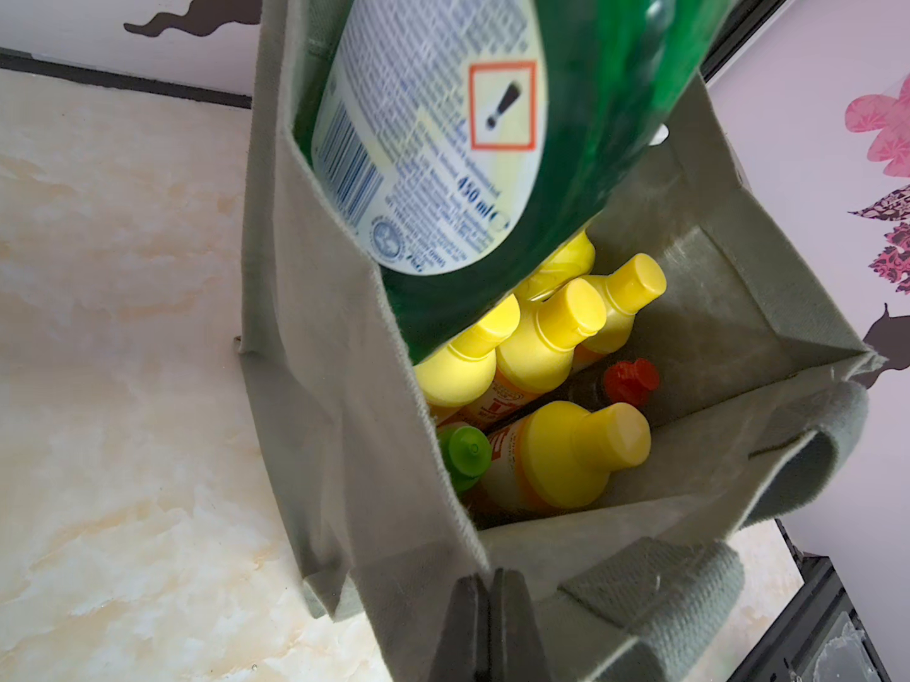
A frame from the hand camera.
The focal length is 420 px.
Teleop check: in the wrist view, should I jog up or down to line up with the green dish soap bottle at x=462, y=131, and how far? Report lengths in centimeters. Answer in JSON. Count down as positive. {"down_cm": -8.9}
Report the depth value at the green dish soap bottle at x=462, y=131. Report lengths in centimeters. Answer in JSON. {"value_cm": 10.4}
